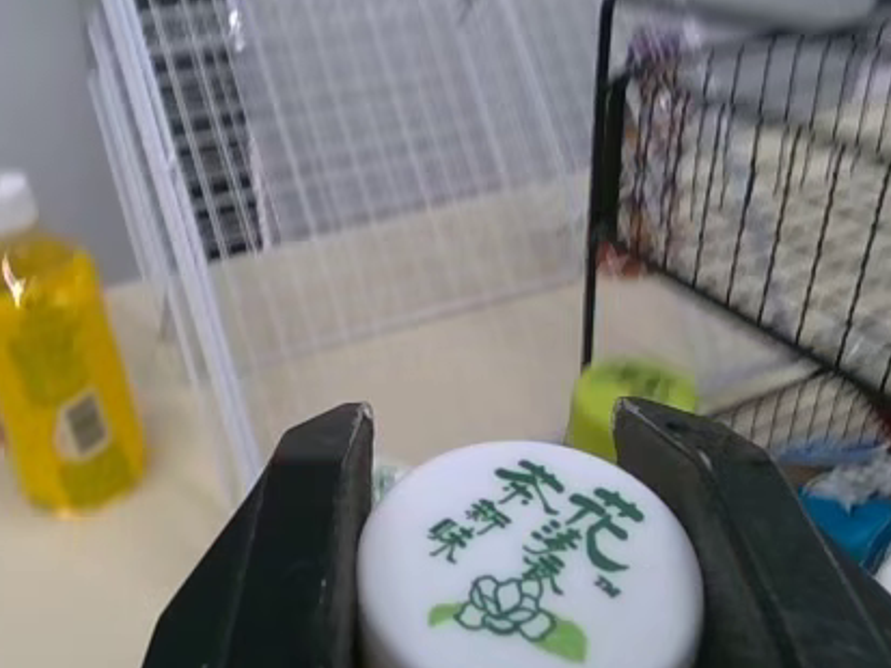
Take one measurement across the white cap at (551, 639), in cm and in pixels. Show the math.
Physical size ≈ 2.7 cm
Endpoints: (363, 639), (697, 639)
Size in pixels = 697 - 363 = 334 px
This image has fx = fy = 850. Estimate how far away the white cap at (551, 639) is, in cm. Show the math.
Distance = focal length · physical size / size in pixels = 850 · 2.7 / 334 = 6.9 cm
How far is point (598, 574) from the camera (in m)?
0.07
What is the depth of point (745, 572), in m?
0.07
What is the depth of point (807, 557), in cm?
6.6
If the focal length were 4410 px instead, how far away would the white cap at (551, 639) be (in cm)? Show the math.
Distance = focal length · physical size / size in pixels = 4410 · 2.7 / 334 = 35.6 cm
